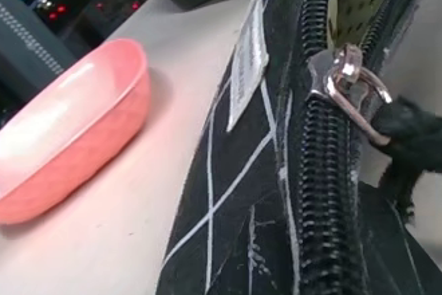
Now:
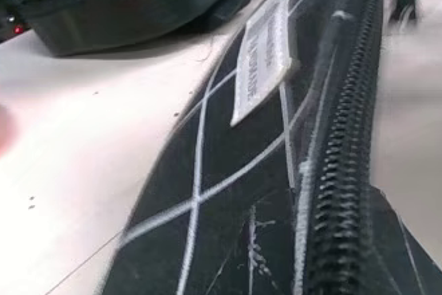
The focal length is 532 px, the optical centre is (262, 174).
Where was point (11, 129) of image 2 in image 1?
[165, 88]
